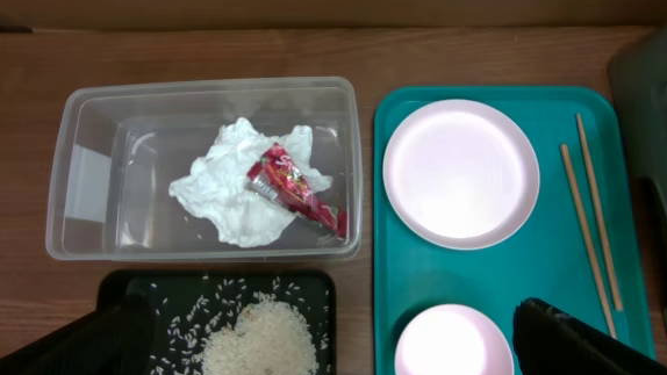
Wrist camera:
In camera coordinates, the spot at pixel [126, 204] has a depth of 0.482m.
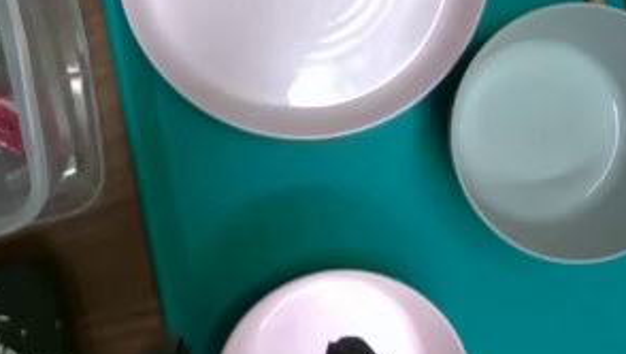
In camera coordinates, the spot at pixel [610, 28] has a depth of 0.334m.
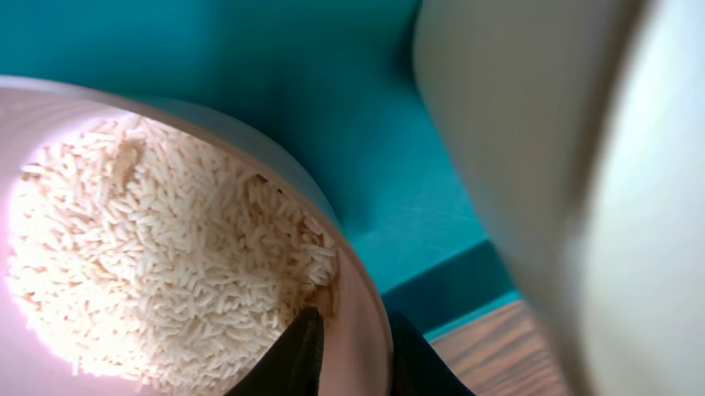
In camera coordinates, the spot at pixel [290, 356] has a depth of 0.066m.
